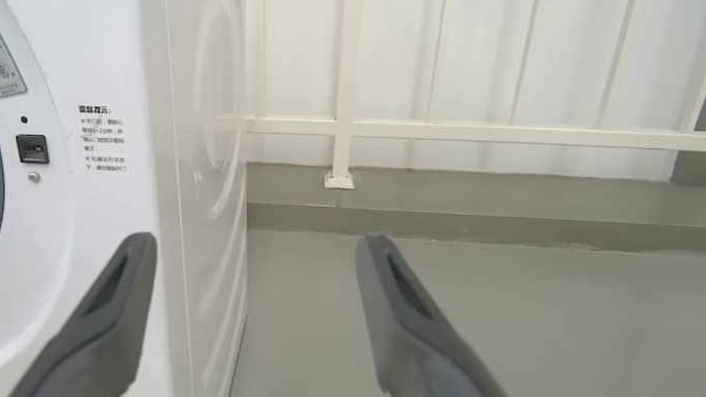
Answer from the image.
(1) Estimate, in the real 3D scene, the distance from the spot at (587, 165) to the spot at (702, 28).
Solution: distance from the spot at (587, 165) to the spot at (702, 28) is roughly 0.38 m
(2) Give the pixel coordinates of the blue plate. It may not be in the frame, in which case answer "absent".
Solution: absent
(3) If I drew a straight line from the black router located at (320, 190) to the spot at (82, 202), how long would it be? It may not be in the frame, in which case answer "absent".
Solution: absent
